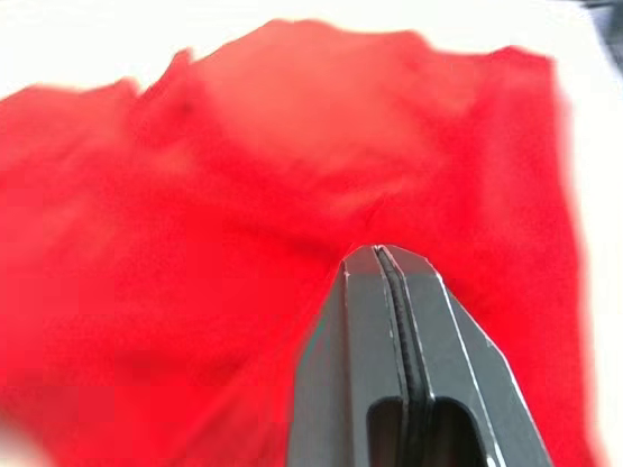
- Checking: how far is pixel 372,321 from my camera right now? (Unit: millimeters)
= 66
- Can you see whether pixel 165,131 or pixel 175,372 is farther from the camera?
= pixel 165,131
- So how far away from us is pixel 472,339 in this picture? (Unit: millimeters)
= 65
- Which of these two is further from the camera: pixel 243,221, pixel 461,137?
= pixel 461,137
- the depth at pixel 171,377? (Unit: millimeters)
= 128
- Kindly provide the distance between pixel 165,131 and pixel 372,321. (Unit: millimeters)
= 199
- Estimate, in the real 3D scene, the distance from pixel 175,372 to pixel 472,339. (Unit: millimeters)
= 93
